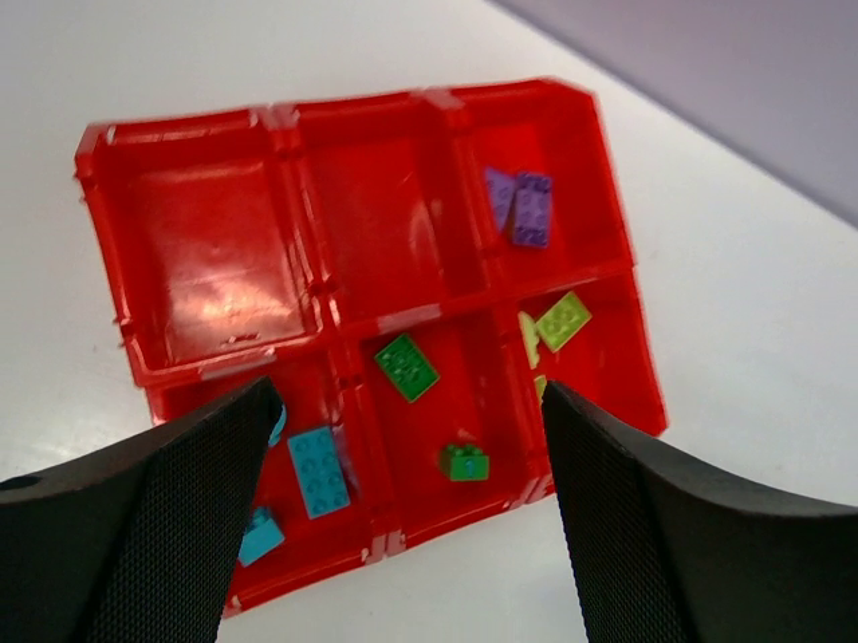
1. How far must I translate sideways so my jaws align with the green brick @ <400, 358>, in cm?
Left: 1.8 centimetres.
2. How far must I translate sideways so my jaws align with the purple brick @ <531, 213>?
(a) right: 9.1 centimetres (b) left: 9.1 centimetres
a
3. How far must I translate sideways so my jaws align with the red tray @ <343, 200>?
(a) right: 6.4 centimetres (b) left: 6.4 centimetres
b
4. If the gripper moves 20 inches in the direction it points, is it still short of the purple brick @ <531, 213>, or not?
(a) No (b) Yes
a
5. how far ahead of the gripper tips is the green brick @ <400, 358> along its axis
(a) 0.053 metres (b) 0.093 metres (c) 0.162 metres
c
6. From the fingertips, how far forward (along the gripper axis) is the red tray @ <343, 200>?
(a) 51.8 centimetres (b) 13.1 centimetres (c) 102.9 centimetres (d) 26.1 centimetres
d
